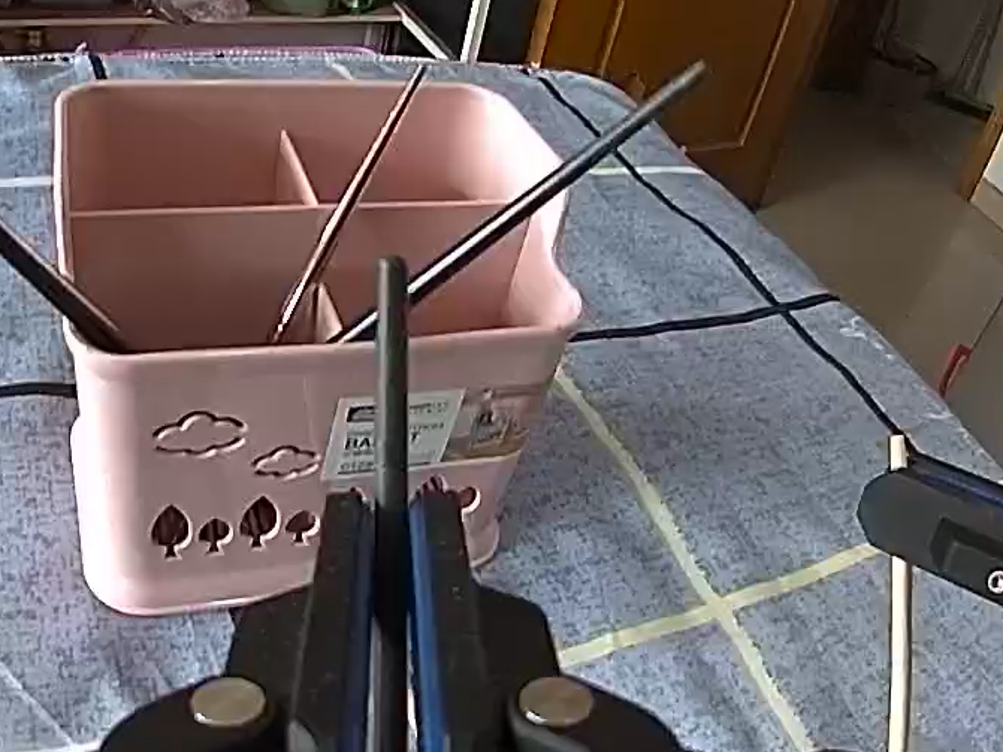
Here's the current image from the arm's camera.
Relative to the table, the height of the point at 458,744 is 18 cm.
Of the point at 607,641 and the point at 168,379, the point at 607,641 is lower.
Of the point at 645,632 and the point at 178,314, the point at 178,314 is higher.
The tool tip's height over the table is 15 cm.
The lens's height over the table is 26 cm.
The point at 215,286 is 9 cm above the table.
